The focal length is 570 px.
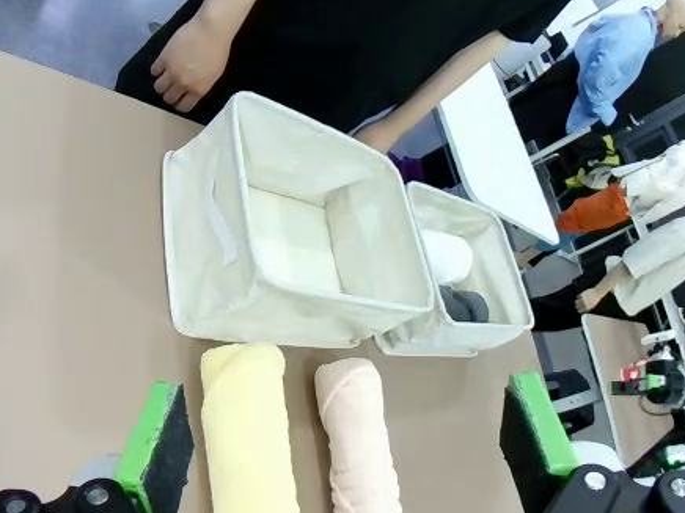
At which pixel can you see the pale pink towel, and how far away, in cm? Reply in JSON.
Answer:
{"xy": [358, 451], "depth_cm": 58.3}

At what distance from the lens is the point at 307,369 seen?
0.66 meters

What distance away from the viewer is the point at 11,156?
1.543ft

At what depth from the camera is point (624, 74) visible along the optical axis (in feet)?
7.10

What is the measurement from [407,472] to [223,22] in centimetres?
60.6

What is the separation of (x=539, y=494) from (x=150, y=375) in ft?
1.50

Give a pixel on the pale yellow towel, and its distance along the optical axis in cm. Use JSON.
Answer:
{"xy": [253, 451], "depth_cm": 48.0}

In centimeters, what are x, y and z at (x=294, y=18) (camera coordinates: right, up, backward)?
(-6.2, 31.0, -69.6)

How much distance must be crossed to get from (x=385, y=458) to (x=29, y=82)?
0.55m

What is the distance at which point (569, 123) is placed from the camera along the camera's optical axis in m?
2.46

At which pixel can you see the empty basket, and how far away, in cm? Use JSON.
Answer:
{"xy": [231, 242], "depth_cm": 51.7}

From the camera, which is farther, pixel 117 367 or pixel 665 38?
pixel 665 38

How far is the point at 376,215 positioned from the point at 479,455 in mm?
431

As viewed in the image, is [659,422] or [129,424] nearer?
[129,424]

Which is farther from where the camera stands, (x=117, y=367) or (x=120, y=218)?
(x=120, y=218)

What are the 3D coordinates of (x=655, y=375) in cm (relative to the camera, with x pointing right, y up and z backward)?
(61.8, -24.1, -99.5)

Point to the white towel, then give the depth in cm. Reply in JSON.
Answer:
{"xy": [448, 259], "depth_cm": 89.5}

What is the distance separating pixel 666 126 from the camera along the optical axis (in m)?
4.31

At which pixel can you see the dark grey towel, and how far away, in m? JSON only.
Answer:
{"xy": [465, 303], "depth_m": 0.850}

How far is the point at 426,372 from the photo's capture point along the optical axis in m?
0.84

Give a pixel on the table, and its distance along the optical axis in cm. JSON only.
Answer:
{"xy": [11, 303], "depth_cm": 42.3}

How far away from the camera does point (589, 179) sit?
168.54 inches

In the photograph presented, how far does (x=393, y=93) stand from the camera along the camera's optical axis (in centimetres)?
82.3
